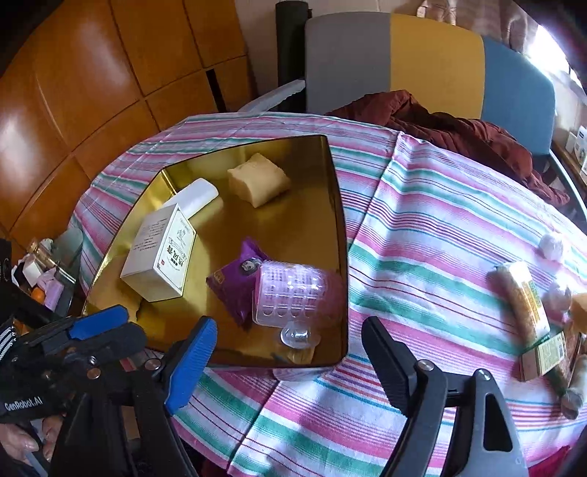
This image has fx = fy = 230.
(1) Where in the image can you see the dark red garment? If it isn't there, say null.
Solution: (458,135)
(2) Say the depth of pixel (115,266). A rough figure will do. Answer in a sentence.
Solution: The camera is 20 centimeters from pixel (115,266).
